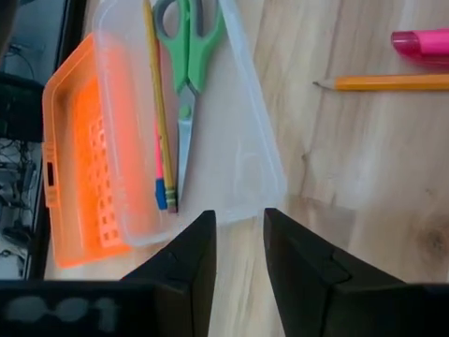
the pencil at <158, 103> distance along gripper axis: 0.158 meters
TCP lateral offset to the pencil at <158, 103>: Left by 0.057 meters
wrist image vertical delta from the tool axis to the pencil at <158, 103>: Up by 0.023 meters
